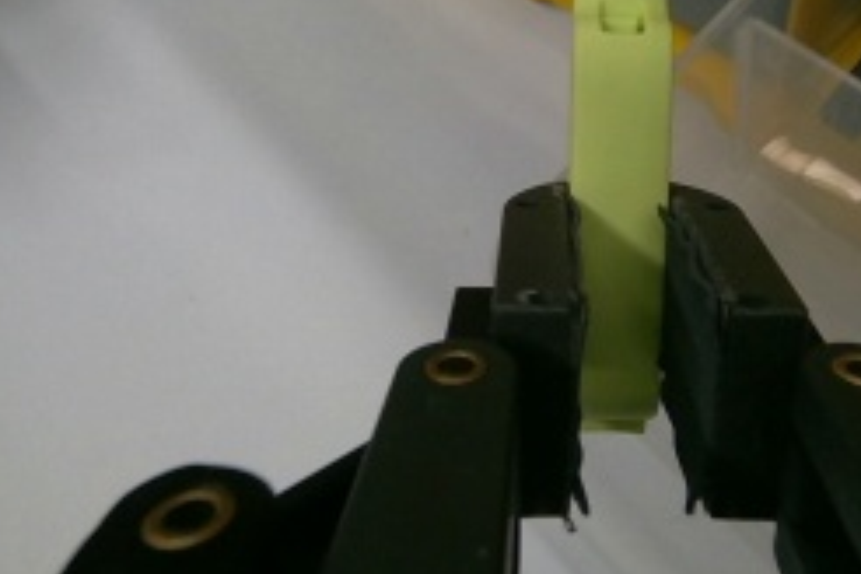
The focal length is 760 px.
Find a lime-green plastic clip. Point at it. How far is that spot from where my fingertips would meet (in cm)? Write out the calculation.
Where the fingertips would meet: at (597, 247), depth ~ 11.2 cm
Lime-green plastic clip: at (624, 29), depth ~ 8.8 cm
Forward = object depth - fingertip depth = 8.8 - 11.2 = -2.4 cm
Right of the fingertips ~ 0.1 cm
Down from the fingertips ~ -2.7 cm
Distance = sqrt(forward**2 + right**2 + down**2) = sqrt((-2.4)**2 + 0.1**2 + (-2.7)**2) = 3.6 cm
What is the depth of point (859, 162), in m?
0.18
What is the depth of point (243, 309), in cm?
26.9
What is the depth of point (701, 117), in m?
0.26
